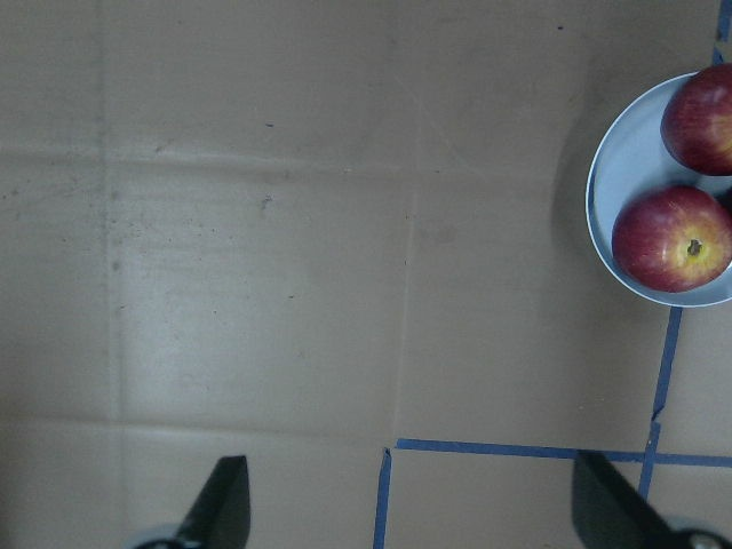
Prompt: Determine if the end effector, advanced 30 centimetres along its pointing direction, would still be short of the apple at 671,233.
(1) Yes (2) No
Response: (2) No

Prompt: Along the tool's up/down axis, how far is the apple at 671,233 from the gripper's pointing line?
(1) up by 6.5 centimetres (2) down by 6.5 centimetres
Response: (1) up by 6.5 centimetres

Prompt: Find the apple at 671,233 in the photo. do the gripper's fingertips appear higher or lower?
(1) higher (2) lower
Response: (2) lower

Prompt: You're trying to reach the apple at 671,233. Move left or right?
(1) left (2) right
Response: (2) right

